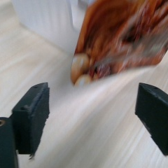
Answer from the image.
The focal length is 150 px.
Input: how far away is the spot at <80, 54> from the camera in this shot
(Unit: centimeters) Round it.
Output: ~14 cm
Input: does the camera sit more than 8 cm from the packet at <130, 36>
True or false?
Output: true
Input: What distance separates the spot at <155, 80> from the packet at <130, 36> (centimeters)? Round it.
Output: ~10 cm
